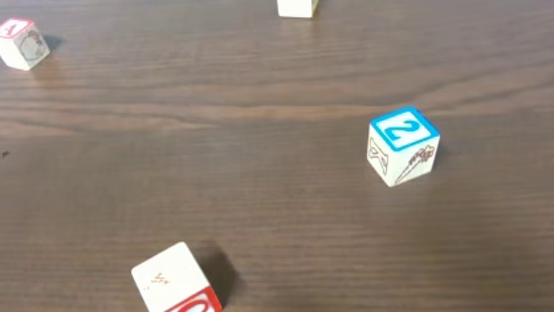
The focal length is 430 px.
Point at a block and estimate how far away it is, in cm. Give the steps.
Location: (176, 291)
Edge pixels: (147, 306), (204, 275)
Apparent size = sqrt((204 - 147)^2 + (306 - 275)^2) = 65 px
Physical size ≈ 3.0 cm
Depth = focal length * physical size / apparent size = 430 * 3.0 / 65 = 19.8 cm
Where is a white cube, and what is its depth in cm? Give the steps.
Location: (403, 140)
Edge pixels: (368, 159), (436, 131)
Apparent size = sqrt((436 - 368)^2 + (159 - 131)^2) = 74 px
Physical size ≈ 4.3 cm
Depth = focal length * physical size / apparent size = 430 * 4.3 / 74 = 25.0 cm
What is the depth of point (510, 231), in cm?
23.3
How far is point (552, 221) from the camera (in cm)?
23.4
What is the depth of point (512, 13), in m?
0.35
